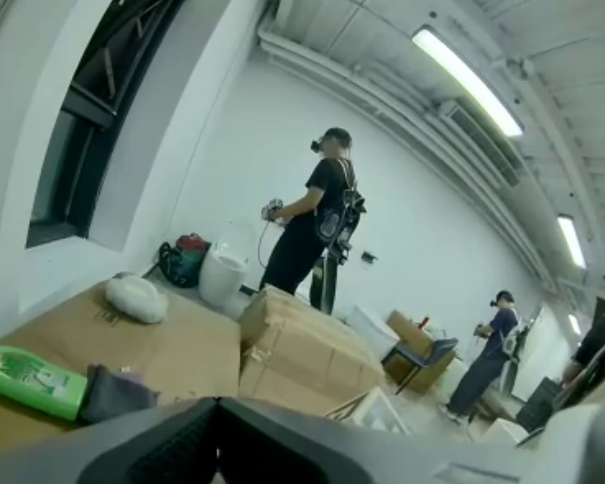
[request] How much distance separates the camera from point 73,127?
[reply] roughly 880 millimeters
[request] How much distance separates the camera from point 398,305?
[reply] roughly 3571 millimeters
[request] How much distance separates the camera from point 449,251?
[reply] roughly 3672 millimeters
